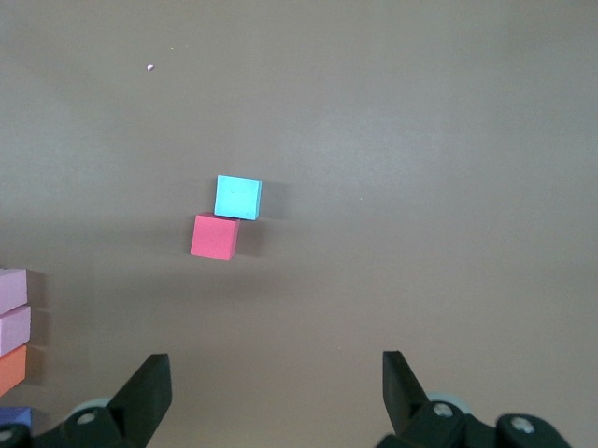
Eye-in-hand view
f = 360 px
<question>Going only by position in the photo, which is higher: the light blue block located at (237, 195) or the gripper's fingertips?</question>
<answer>The light blue block located at (237, 195).</answer>
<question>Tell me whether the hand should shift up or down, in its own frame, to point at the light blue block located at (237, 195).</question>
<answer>up</answer>
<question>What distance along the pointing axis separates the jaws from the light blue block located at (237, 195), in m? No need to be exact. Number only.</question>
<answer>0.38</answer>
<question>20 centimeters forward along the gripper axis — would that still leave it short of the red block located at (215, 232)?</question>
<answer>Yes.</answer>
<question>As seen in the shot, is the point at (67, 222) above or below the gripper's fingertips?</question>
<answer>Above.</answer>
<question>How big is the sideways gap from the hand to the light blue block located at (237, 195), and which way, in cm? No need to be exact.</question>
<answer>left: 8</answer>
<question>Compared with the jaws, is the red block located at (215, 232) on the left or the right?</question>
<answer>left</answer>
